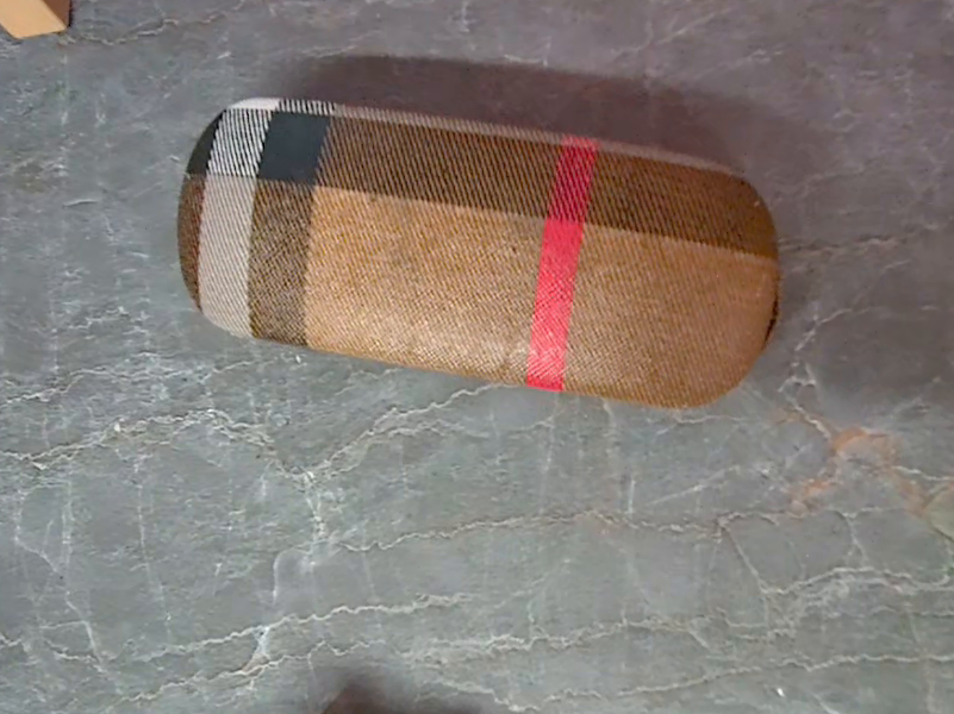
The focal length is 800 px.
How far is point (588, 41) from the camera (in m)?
0.24
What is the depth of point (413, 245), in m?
0.20
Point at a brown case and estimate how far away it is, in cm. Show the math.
Pixel: (460, 248)
Edges: (180, 207), (777, 294)
Size in pixels = √((777 − 180)² + (294 − 207)²) = 603 px
True size ≈ 15.8 cm
Distance = focal length × true size / size in pixels = 800 × 15.8 / 603 = 21.0 cm
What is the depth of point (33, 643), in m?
0.24
